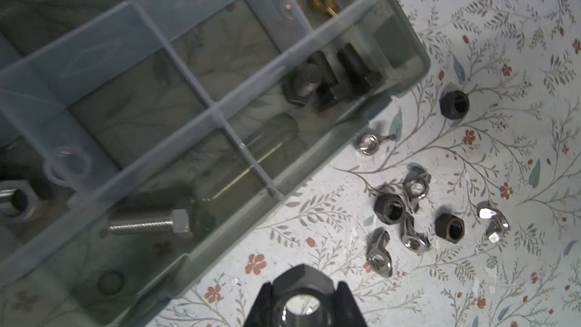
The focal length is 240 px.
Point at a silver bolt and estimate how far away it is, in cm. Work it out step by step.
Location: (150, 224)
Edge pixels: (108, 221), (189, 221)
Size in pixels = 189 - 108 = 81 px
Real size ~ 5.0 cm
Distance = focal length * real size / size in pixels = 240 * 5.0 / 81 = 14.8 cm
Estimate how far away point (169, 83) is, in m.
0.175
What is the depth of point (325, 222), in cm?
21.0
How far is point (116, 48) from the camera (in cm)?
14.1
